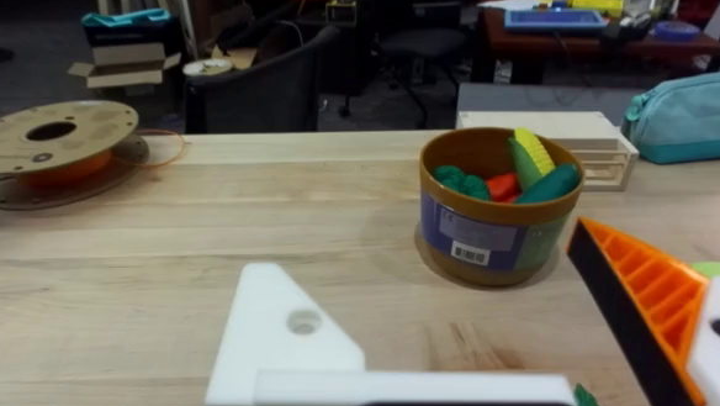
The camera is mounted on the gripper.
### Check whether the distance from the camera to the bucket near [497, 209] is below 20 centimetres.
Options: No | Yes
No

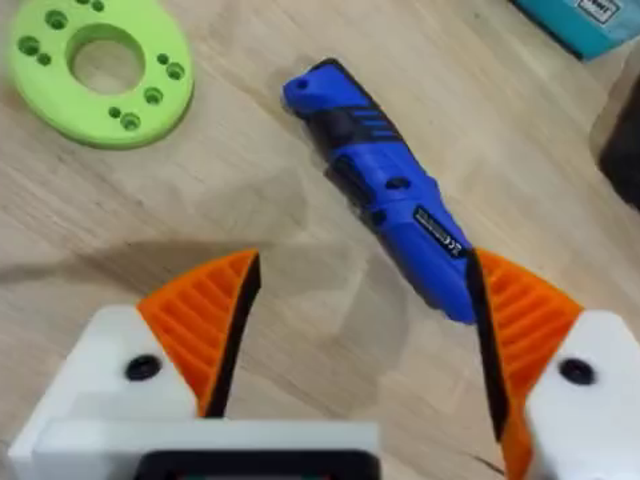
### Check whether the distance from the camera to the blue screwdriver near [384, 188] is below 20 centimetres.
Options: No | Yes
No

